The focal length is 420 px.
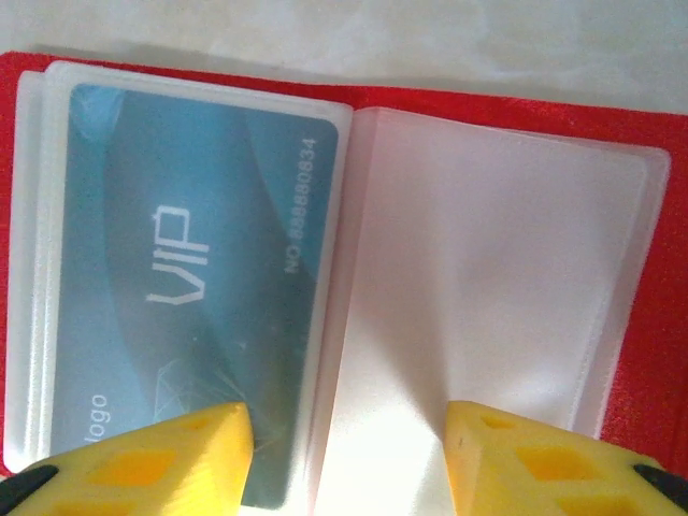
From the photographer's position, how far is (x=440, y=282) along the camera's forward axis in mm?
88

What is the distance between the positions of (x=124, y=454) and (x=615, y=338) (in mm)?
100

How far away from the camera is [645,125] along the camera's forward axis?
3.43 inches

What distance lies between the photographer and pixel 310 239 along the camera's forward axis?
0.08 m

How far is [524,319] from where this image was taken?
9.3 centimetres

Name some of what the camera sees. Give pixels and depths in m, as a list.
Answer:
- blue plastic VIP card (183, 258): 0.086 m
- red card holder (661, 344): 0.090 m

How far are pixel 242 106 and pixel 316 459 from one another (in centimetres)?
7.7

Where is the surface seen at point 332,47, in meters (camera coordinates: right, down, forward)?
(-0.003, -0.048, 0.094)

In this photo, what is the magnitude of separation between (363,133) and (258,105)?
0.072ft

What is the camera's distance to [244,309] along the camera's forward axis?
0.09 meters

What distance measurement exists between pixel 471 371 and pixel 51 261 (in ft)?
0.31

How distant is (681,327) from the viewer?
89 millimetres

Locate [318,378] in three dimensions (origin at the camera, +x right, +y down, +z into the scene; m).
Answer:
(-0.006, 0.025, 0.092)

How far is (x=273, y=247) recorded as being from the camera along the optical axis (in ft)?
0.28

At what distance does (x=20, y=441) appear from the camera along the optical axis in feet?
0.33
